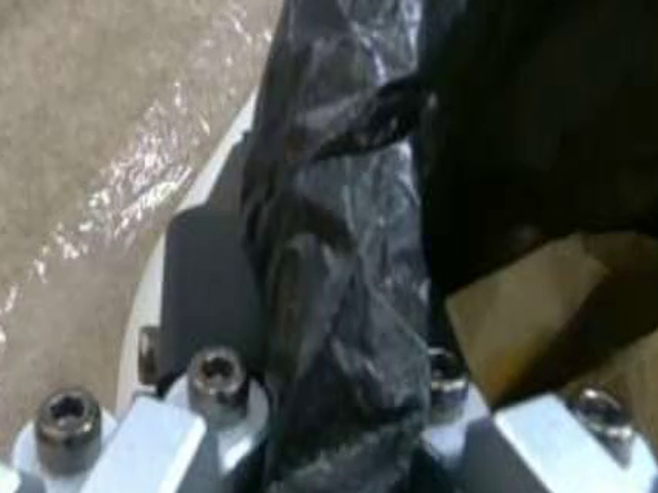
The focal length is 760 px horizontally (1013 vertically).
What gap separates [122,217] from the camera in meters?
0.498

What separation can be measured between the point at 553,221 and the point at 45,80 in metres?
0.379

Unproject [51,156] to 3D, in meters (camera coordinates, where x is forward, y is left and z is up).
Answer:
(0.498, 0.192, 0.047)

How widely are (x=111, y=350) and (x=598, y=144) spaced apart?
1.023ft

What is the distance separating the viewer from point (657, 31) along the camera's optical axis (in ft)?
0.757

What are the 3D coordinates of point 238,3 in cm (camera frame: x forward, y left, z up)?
(60.3, 7.5, 14.9)

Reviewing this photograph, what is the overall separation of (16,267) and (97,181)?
0.243ft

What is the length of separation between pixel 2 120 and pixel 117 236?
0.344 feet

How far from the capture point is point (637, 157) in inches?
10.08

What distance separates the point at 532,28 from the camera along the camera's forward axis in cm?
22.4

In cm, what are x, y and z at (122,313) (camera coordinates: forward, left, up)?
(47.3, 13.3, -3.2)

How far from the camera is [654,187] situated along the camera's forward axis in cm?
25.9

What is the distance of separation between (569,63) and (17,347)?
34.4 cm

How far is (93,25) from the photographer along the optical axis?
0.549m

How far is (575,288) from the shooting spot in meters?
0.280

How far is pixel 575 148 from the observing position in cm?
25.9

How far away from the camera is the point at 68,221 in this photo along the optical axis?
484 mm
